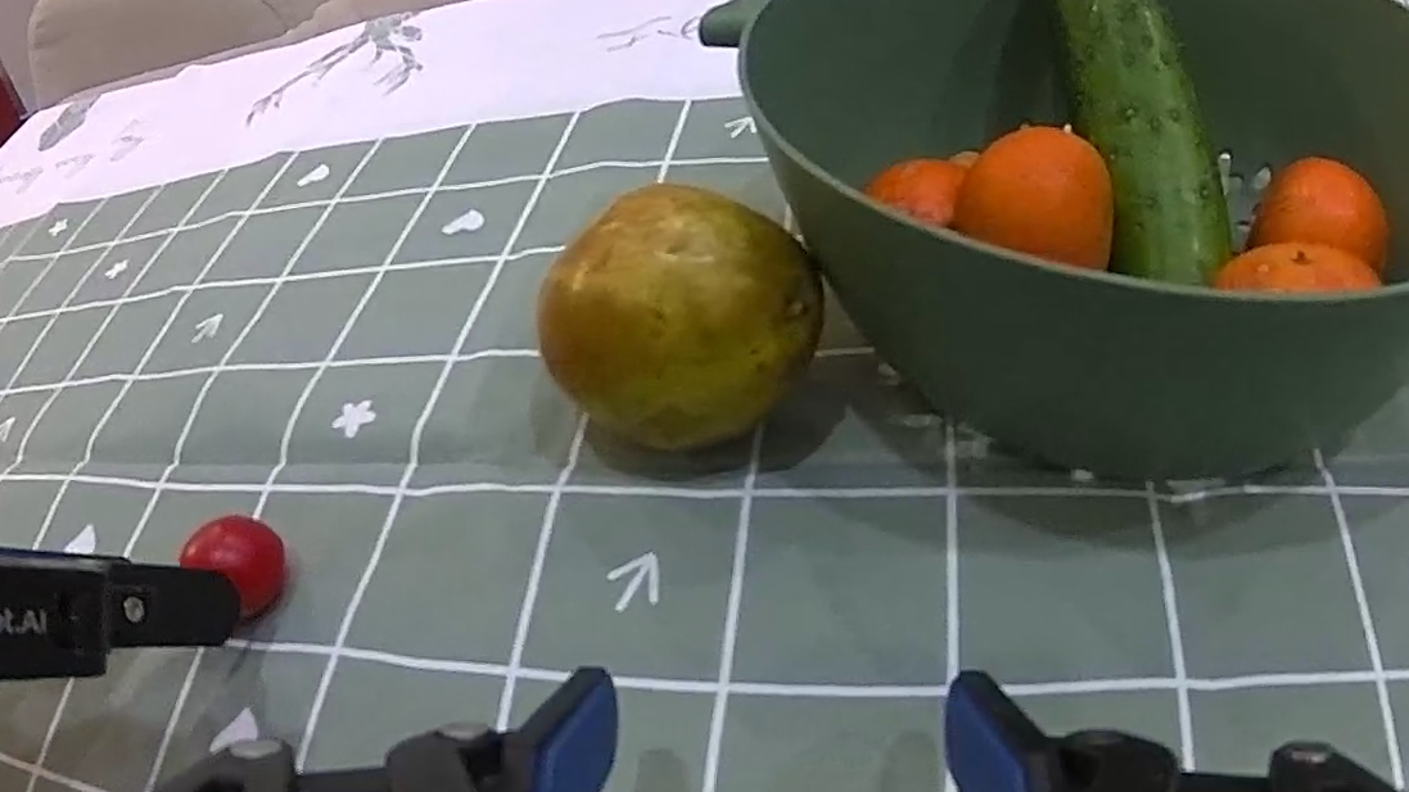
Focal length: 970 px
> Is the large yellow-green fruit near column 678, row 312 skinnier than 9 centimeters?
yes
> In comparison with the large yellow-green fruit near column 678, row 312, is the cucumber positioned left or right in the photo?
right
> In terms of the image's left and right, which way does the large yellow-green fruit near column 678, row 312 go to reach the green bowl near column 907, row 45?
right
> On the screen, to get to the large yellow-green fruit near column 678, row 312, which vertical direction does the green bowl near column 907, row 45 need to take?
down
